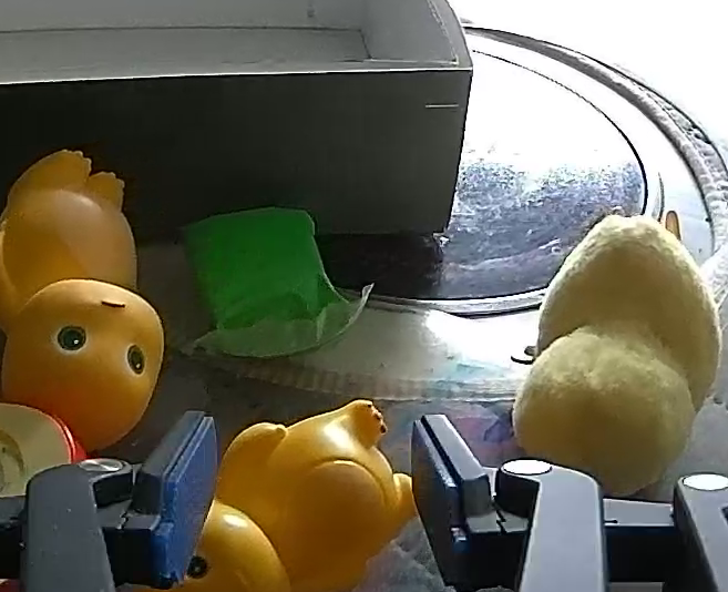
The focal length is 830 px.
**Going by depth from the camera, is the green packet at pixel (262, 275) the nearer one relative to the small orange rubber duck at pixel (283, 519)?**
No

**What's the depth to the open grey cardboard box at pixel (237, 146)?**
269 mm

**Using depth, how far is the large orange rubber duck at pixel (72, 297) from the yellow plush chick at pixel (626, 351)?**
138 mm

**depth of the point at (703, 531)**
85 mm

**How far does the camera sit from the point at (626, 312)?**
210 mm

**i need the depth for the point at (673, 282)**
210 mm

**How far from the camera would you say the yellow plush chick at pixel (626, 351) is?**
198 mm

